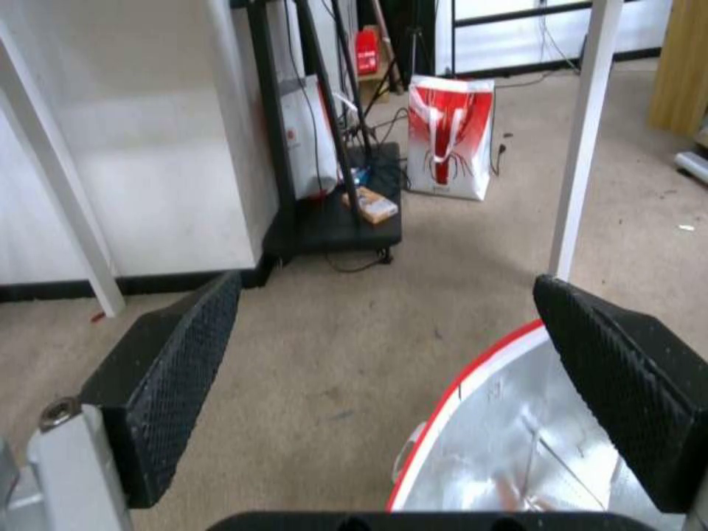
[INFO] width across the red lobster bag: 271mm.
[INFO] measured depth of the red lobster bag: 1168mm.
